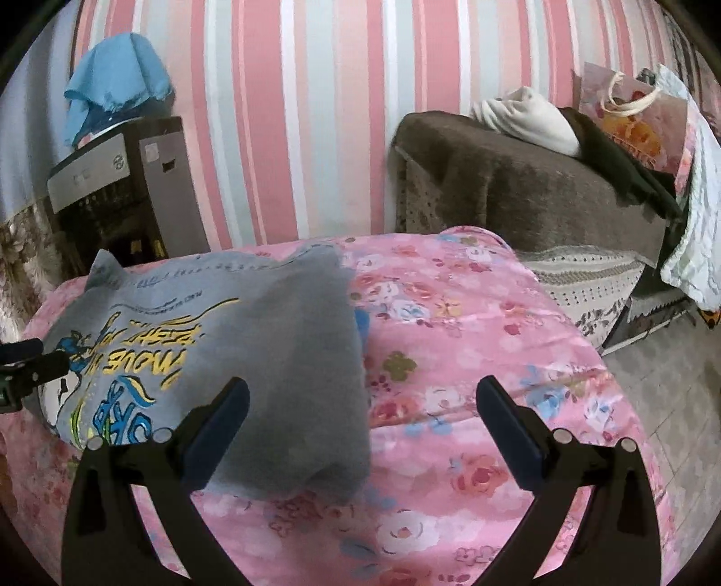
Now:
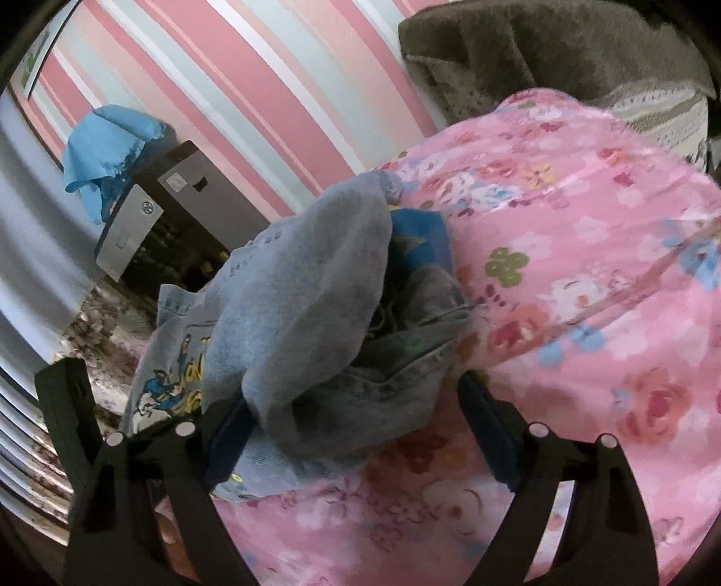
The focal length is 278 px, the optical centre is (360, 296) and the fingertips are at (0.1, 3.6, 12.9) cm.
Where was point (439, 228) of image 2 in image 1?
[365, 325]
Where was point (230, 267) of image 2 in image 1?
[177, 269]
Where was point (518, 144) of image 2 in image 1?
[444, 273]
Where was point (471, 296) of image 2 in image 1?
[368, 379]
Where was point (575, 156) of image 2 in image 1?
[484, 301]
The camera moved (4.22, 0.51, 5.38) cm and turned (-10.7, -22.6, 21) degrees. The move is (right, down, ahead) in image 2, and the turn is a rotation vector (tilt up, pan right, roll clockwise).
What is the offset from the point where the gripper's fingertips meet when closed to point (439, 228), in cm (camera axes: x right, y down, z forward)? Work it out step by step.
Match in image 1: (365, 325)
Lens distortion: too large to triangulate
Depth: about 16.0 cm
Right of the camera: about 4.7 cm
Down from the camera: about -4.1 cm
From the fingertips = (right, down, depth) - fingertips = (4.7, -4.1, 16.0) - (0.1, 3.6, 12.9) = (4.6, -7.7, 3.1) cm
Between the fingers? no
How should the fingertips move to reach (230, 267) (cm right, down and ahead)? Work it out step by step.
Match in image 1: (177, 269)
Lens distortion: too large to triangulate
Depth: about 30.7 cm
Right of the camera: about -15.6 cm
Down from the camera: about -3.5 cm
From the fingertips = (right, down, depth) - fingertips = (-15.6, -3.5, 30.7) - (0.1, 3.6, 12.9) = (-15.7, -7.1, 17.8) cm
Between the fingers? no
